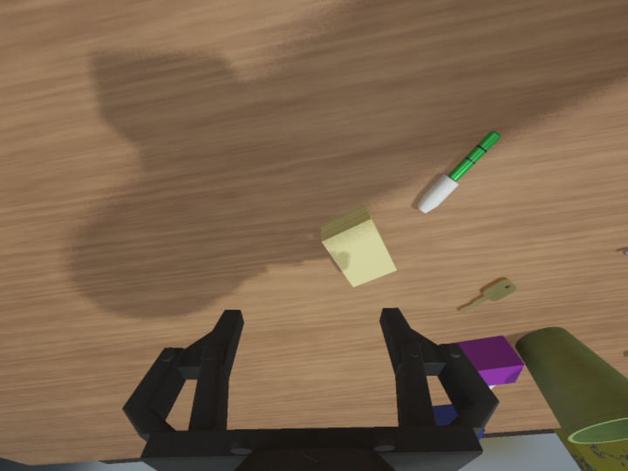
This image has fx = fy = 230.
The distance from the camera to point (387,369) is 11.2 inches.
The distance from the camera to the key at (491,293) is 7.9 inches.
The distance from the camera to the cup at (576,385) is 7.7 inches.
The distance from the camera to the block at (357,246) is 5.8 inches.
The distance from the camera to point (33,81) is 4.3 inches.
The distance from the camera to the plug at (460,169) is 5.2 inches.
